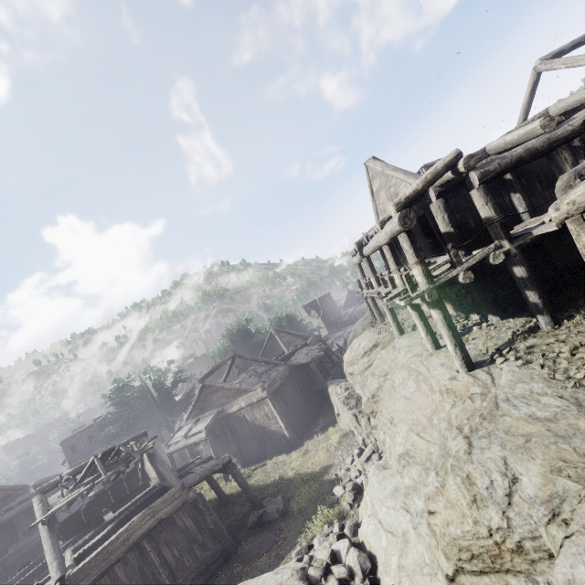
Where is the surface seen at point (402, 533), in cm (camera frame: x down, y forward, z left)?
(677, 823, -310)

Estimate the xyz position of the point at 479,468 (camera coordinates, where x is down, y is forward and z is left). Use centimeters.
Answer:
(312, 518, -331)

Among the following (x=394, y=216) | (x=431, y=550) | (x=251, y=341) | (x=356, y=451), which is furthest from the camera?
(x=251, y=341)

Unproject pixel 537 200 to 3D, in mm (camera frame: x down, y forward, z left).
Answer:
(-3141, 10000, -8359)

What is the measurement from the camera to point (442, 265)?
1055 cm

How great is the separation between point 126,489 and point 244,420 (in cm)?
844

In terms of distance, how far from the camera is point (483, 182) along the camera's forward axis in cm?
823

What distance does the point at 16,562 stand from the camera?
21719mm

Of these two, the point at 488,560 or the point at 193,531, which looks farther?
the point at 193,531

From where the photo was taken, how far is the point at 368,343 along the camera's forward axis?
17.8 m

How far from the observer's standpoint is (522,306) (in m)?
9.96

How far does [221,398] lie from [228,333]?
2366cm

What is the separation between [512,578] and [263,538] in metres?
11.9

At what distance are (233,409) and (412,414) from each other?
16799 mm

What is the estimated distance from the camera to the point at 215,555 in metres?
12.8

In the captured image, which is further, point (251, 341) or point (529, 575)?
point (251, 341)

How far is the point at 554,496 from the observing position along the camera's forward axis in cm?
426

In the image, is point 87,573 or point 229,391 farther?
point 229,391

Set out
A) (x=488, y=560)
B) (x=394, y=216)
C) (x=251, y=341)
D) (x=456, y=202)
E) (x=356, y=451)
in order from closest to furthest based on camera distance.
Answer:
(x=488, y=560)
(x=394, y=216)
(x=456, y=202)
(x=356, y=451)
(x=251, y=341)

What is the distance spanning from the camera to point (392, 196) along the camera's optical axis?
47.4 ft

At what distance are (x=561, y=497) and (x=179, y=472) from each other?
18348 millimetres

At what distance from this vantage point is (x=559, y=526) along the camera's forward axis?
4066 mm

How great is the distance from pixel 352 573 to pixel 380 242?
10.4m
